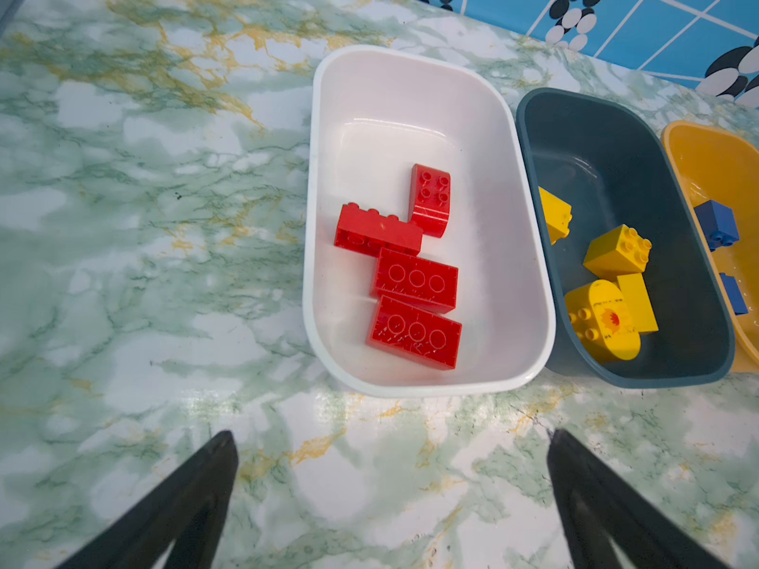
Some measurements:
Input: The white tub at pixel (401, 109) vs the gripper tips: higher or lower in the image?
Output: higher
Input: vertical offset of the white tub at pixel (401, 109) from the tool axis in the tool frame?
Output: up 0.075 meters
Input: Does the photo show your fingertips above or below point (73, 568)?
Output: above
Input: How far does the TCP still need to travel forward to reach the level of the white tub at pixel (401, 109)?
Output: 0.266 meters
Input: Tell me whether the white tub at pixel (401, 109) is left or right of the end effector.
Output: right
